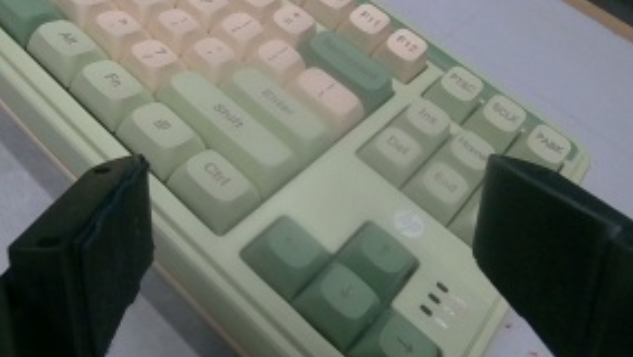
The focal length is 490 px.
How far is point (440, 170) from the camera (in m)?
0.161
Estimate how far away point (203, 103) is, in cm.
15.4
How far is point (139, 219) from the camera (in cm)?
9.1
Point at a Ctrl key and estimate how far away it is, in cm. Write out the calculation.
Pixel: (208, 184)
Edge pixels: (187, 163), (242, 218)
Span in pixels = sqrt((242 - 187)^2 + (218 - 163)^2) = 78 px
Real span: about 2.2 cm
Depth = focal length * real span / span in pixels = 490 * 2.2 / 78 = 13.8 cm
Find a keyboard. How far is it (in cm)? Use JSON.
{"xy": [166, 43], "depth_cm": 17.3}
